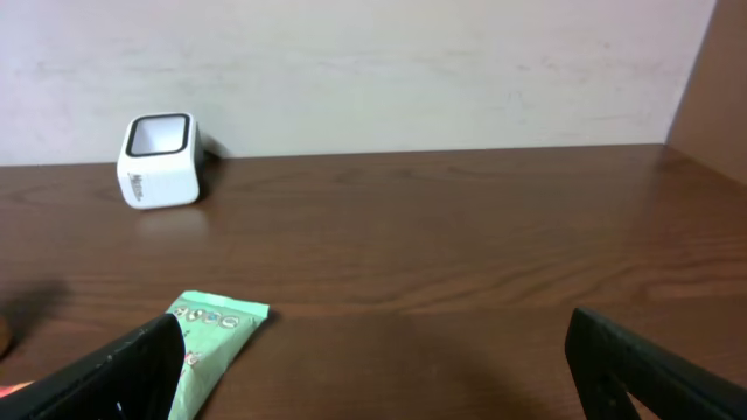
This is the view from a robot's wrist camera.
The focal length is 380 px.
1. How far is the mint-green toilet tissue pack from the end effector fingertips?
Roughly 21.8 cm.
